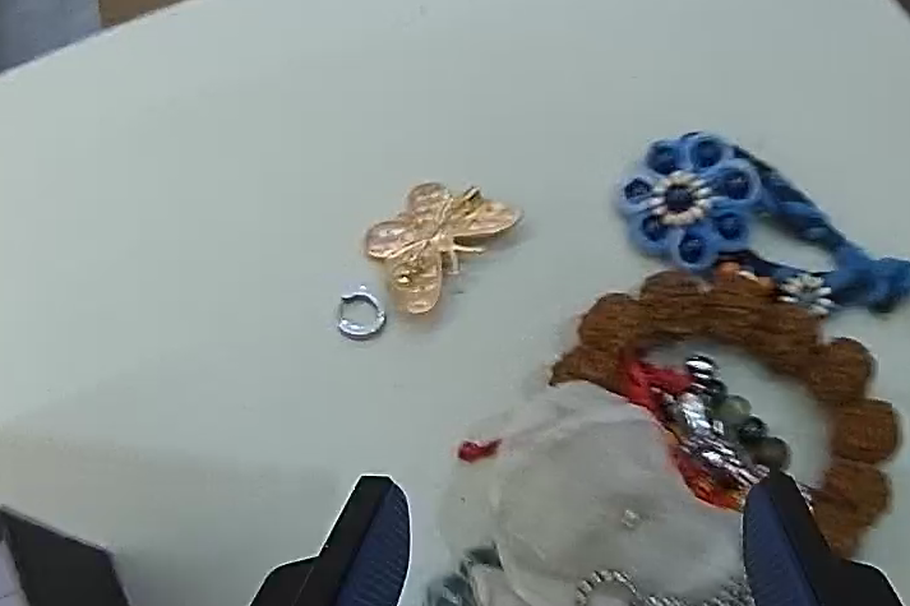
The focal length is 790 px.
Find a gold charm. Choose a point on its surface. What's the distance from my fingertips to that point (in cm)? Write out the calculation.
Where the fingertips would meet: pixel (569, 494), depth ~ 13.1 cm
Gold charm: pixel (420, 246), depth ~ 20.1 cm
Forward = object depth - fingertip depth = 20.1 - 13.1 = 7.0 cm
Right of the fingertips ~ -3.9 cm
Down from the fingertips ~ -4.6 cm
Distance = sqrt(forward**2 + right**2 + down**2) = sqrt(7.0**2 + (-3.9)**2 + (-4.6)**2) = 9.2 cm
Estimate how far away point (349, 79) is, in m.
0.224
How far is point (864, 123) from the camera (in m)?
0.256
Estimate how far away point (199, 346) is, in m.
0.182
